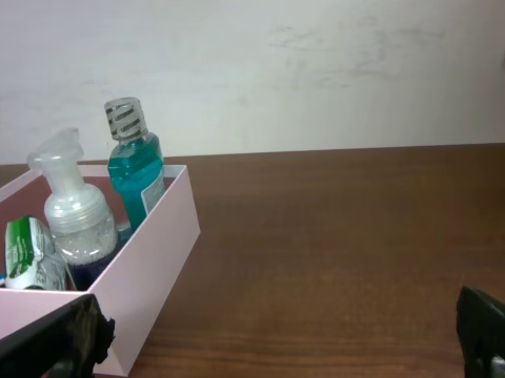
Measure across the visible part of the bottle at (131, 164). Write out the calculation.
Actual span ≈ 5.2 cm
Edge pixels: (108, 166), (163, 162)
Span in pixels = √((163 - 108)² + (166 - 162)²) = 55 px
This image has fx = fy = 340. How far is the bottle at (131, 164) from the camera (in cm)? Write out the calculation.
Depth = focal length × actual span / span in pixels = 340 × 5.2 / 55 = 32.1 cm
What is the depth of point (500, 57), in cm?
52.7
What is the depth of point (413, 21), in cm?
51.2
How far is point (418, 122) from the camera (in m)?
0.587
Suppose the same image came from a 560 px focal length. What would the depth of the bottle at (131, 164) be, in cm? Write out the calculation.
Depth = focal length × actual span / span in pixels = 560 × 5.2 / 55 = 52.9 cm
